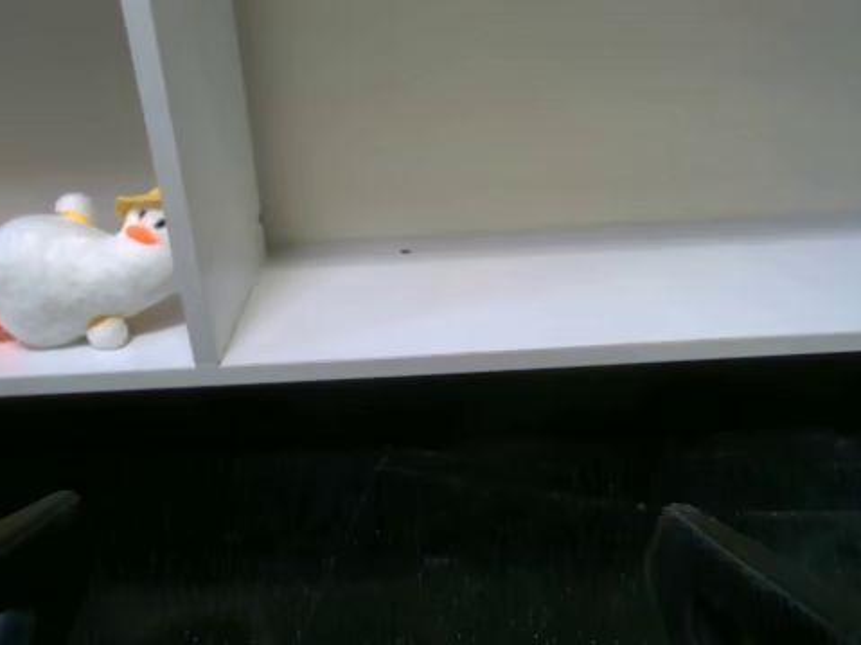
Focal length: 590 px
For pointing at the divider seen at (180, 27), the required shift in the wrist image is up.
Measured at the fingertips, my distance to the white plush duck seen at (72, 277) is 27.4cm.
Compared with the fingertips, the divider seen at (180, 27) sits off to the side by 9.6cm left.
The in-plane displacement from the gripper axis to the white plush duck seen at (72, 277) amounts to 16.4cm left and 5.2cm down.
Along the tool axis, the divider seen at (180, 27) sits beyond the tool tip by 23.9cm.
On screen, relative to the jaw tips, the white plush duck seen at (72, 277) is higher.
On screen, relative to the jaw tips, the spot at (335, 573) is lower.
